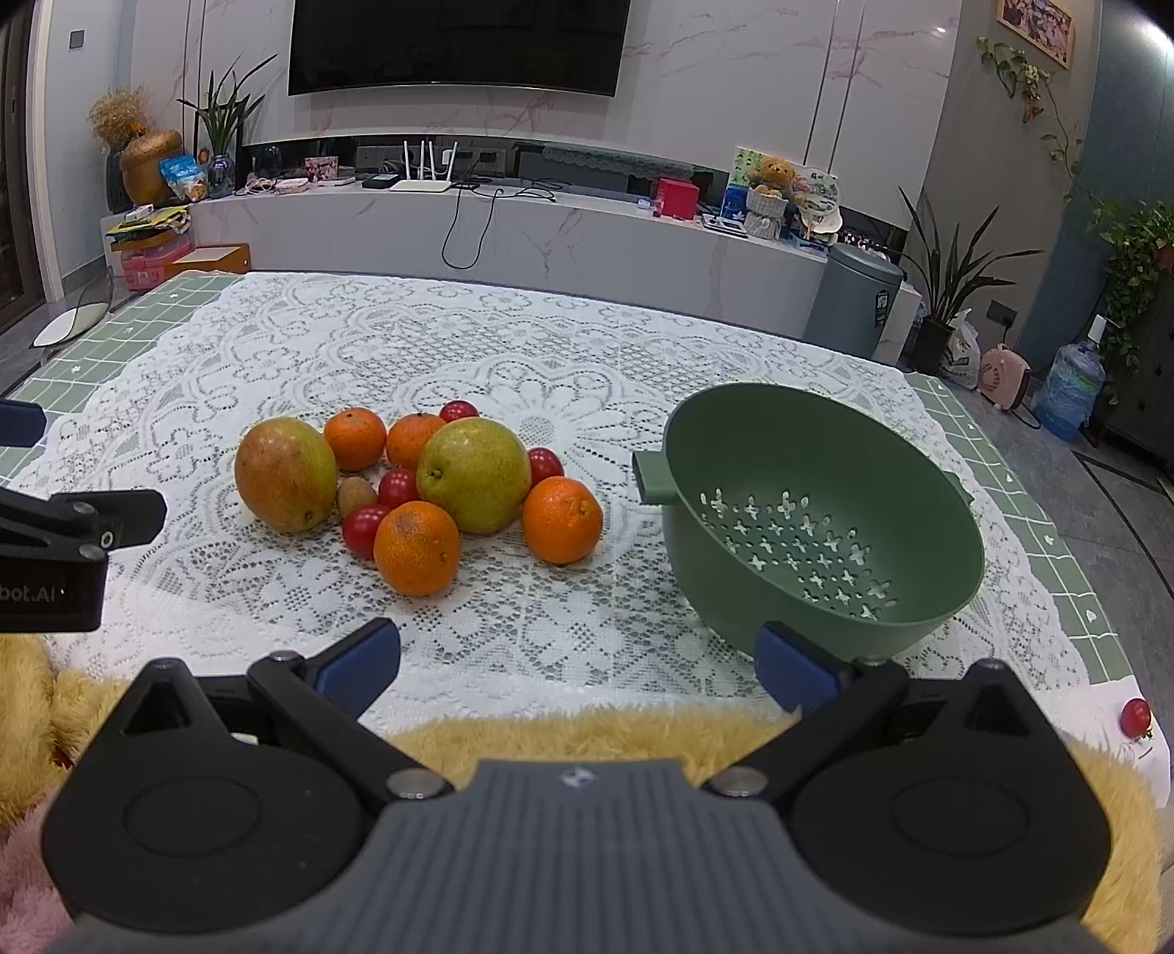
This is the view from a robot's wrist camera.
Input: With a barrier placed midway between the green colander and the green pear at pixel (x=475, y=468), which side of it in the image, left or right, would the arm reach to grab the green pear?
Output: left
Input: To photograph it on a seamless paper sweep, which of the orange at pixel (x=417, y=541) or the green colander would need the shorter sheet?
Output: the orange
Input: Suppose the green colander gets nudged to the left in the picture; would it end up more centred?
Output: yes
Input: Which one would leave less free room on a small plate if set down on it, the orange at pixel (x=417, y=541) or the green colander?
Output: the green colander
